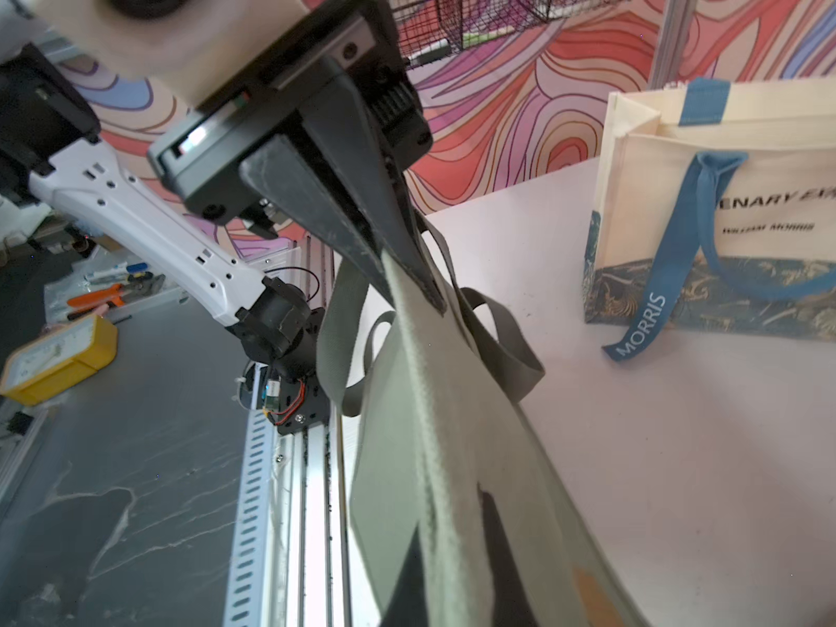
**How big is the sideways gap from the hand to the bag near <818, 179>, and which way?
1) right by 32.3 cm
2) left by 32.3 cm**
1

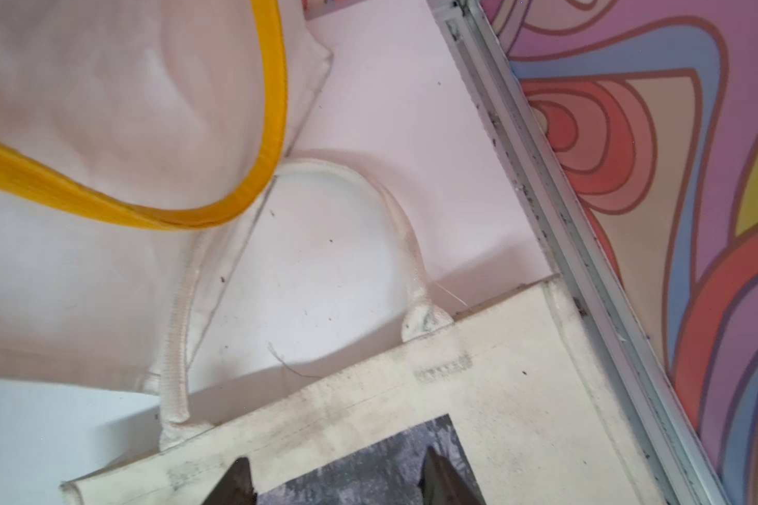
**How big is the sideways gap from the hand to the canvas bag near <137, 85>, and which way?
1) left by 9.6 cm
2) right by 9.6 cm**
1

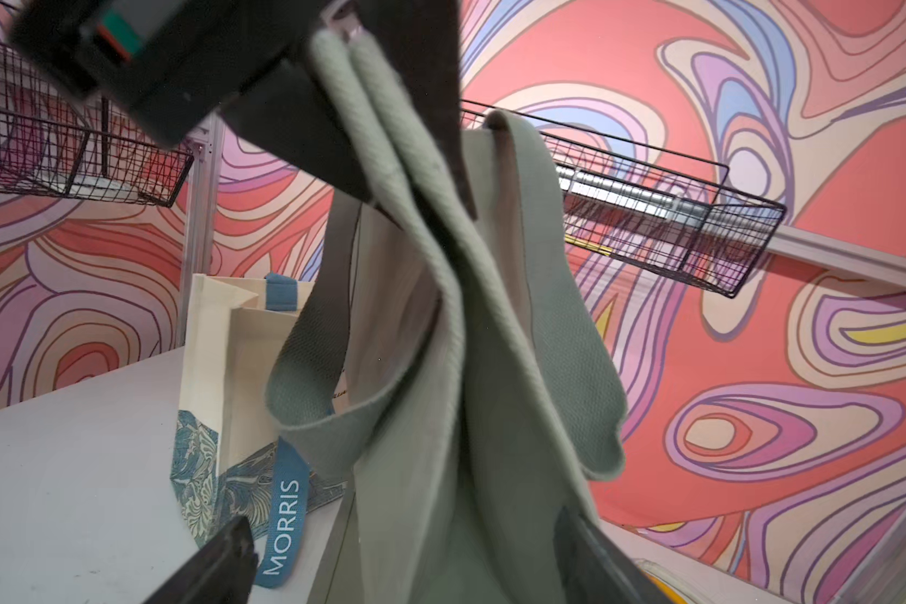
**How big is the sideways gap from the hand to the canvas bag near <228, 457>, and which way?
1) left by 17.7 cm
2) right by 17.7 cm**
1

